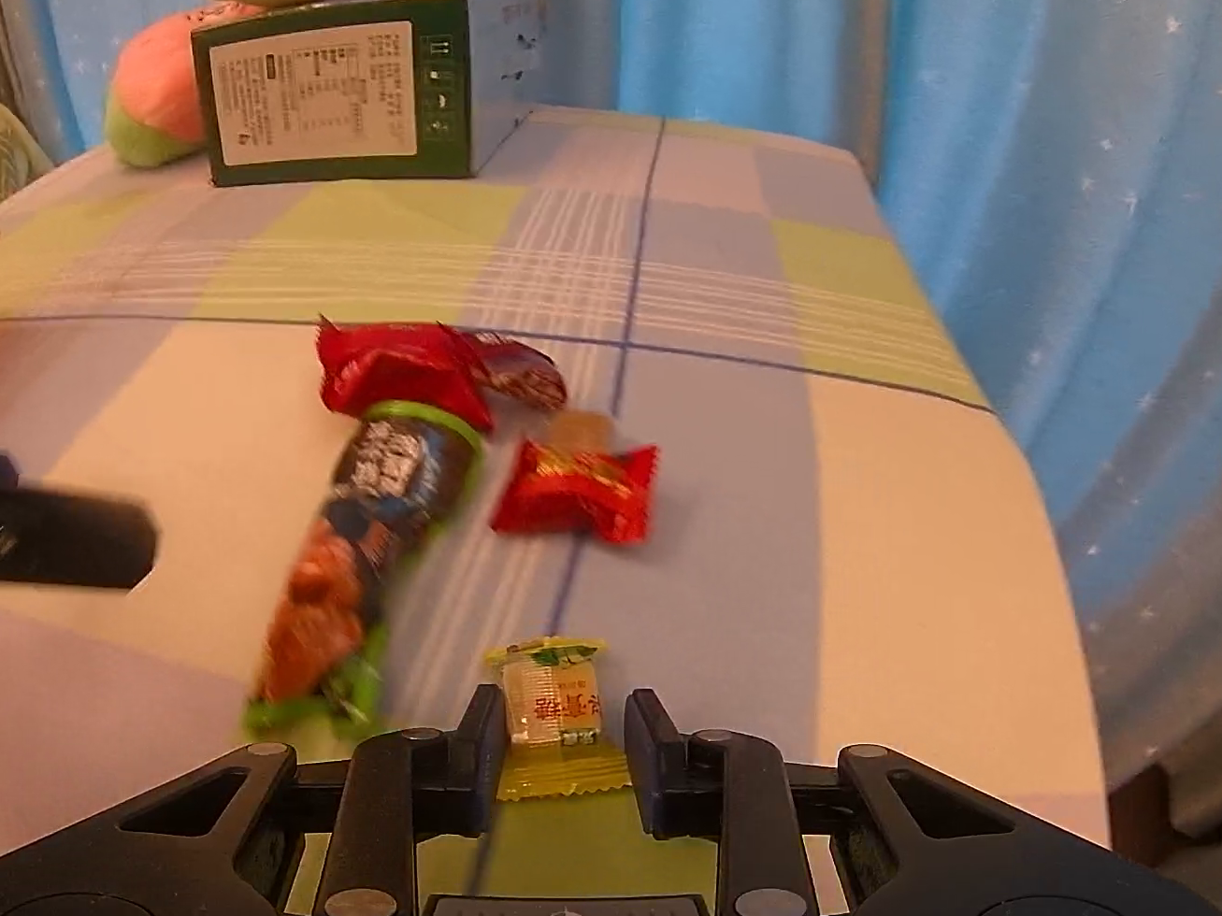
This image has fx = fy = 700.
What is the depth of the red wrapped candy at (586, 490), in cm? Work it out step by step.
Real size ≈ 4.4 cm
Edges: (507, 482), (652, 498)
Apparent size = √((652 - 507)² + (498 - 482)²) = 146 px
Distance = focal length × real size / apparent size = 700 × 4.4 / 146 = 21.1 cm
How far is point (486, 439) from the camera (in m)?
0.241
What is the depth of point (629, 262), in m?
0.330
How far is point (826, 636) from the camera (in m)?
0.191
